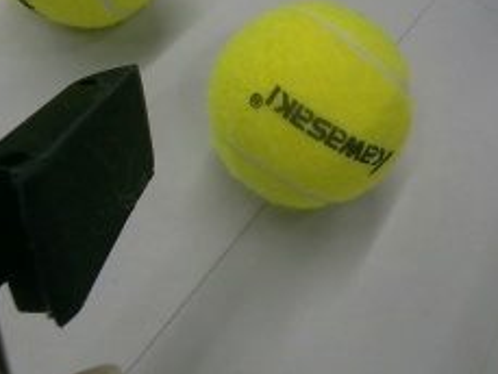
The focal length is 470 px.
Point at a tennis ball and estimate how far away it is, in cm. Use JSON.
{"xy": [307, 96], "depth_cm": 12.6}
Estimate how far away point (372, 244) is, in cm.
17.1
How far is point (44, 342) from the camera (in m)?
0.14
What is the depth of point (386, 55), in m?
0.14
